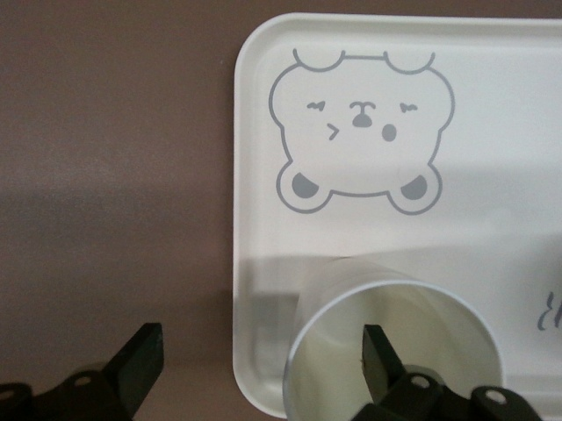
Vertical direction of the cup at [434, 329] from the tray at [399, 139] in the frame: down
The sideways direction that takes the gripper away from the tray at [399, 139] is left.
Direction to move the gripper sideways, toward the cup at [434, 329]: right.
